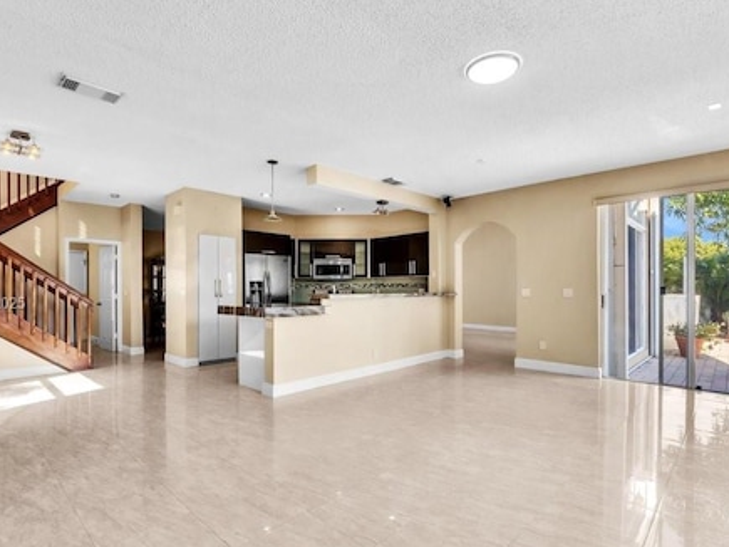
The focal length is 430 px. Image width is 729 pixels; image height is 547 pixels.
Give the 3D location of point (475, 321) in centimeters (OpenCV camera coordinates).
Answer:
(290, 132, 1144)

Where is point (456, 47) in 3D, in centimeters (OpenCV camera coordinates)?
(56, -138, 280)

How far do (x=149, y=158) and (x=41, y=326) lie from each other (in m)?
3.17

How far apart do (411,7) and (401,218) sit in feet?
22.0

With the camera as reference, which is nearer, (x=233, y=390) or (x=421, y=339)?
(x=233, y=390)

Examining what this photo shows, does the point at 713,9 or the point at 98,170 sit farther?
the point at 98,170

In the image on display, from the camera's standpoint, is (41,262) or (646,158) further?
(41,262)

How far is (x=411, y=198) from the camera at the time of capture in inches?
270

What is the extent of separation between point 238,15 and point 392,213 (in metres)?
6.88

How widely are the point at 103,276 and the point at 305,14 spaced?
26.1 ft

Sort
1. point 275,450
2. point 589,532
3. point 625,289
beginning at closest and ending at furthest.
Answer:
1. point 589,532
2. point 275,450
3. point 625,289

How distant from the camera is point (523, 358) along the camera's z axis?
6.46 metres

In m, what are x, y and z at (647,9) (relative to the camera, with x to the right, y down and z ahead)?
(1.51, -1.40, 2.48)

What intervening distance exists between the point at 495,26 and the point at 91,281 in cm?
916

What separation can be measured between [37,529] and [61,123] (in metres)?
3.38

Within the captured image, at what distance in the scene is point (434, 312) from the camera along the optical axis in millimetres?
7273

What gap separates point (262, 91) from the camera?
333 centimetres

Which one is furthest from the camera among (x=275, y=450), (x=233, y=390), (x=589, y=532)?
(x=233, y=390)

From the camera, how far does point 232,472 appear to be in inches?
106

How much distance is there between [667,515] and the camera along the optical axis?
2240mm

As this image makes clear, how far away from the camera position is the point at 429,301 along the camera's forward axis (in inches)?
283

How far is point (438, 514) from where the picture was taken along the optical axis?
87.5 inches

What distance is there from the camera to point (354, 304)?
5.77 m
